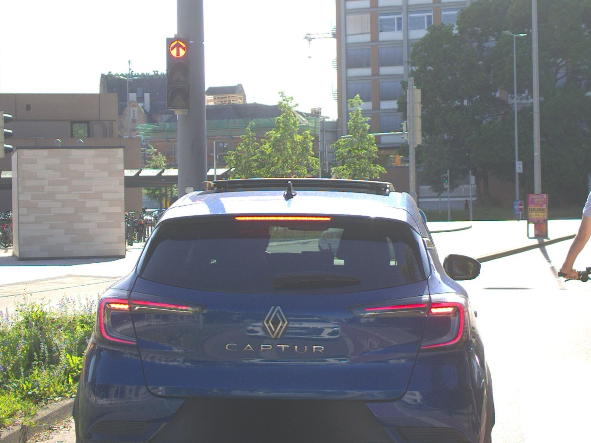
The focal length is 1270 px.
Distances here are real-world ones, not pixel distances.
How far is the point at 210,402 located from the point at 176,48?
373 inches

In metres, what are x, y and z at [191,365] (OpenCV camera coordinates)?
(-0.41, 0.57, 5.01)

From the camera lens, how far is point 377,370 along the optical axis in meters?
4.94

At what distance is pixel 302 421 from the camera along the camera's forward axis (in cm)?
504

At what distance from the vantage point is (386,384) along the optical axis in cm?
491

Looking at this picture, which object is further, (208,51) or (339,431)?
(208,51)

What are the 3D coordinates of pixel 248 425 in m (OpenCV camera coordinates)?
(-0.18, 0.80, 4.99)

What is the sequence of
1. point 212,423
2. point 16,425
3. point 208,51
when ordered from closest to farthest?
point 212,423, point 16,425, point 208,51

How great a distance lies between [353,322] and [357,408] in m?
0.33

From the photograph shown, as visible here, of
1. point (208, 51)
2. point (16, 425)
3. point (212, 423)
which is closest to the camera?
point (212, 423)

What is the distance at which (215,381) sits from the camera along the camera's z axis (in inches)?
196

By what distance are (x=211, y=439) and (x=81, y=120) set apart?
66.1 metres

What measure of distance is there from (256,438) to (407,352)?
0.71 meters

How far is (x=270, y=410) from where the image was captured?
495 cm

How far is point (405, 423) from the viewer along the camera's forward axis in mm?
4907

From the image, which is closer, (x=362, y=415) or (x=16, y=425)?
(x=362, y=415)

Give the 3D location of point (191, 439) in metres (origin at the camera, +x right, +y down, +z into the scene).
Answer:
(-0.41, 0.86, 5.01)

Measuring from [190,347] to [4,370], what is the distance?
14.9 ft

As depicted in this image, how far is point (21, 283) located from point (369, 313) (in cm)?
1962

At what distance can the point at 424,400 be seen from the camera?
492cm

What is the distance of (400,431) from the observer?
194 inches

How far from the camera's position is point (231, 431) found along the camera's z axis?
16.1 ft
